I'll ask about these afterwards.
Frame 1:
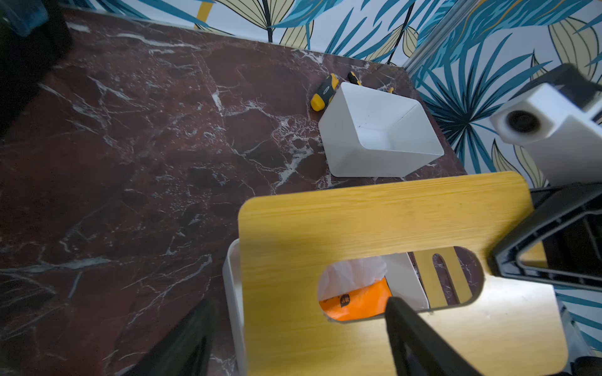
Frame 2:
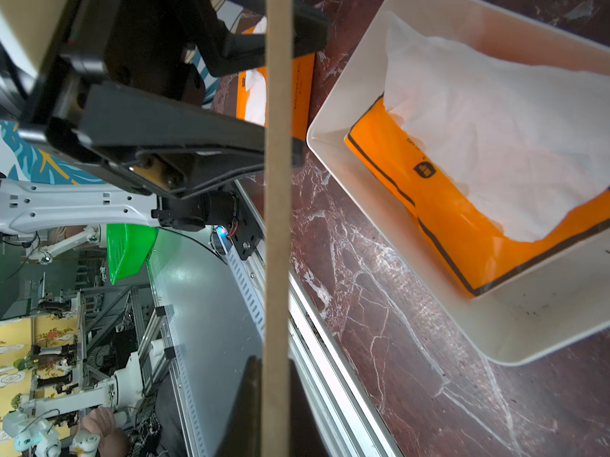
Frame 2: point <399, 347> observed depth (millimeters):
287
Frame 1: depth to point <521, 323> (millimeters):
137
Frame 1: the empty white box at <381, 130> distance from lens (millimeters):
506
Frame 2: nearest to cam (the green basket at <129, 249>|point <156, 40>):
point <156, 40>
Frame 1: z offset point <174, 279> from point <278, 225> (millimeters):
100
